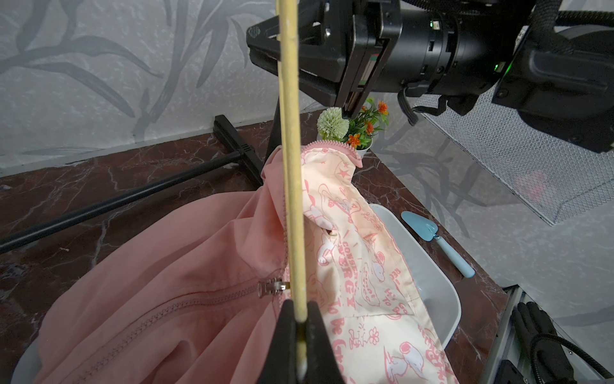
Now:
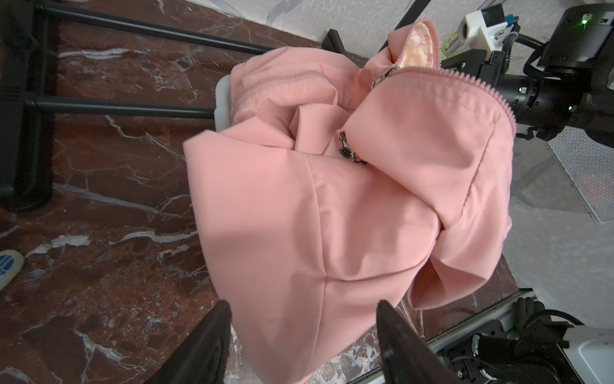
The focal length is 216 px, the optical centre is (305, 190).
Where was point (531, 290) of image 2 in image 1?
[518, 286]
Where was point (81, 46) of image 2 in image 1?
out of view
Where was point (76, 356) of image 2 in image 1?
out of view
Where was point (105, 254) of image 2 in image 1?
out of view
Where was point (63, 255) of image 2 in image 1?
out of view
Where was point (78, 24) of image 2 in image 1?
out of view
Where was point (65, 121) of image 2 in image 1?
out of view
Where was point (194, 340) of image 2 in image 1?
on the gripper
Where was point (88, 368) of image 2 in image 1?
out of view
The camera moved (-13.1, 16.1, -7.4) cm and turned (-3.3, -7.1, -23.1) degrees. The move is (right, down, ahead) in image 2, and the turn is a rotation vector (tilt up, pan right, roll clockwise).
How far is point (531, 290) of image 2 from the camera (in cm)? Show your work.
Same point in image 1: (518, 286)
Lens distortion: small, but non-square pixels can throw off triangulation
Estimated depth ≈ 58.5 cm
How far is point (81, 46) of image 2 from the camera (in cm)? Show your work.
Same point in image 1: out of view, so can't triangulate
Estimated depth ≈ 33.2 cm
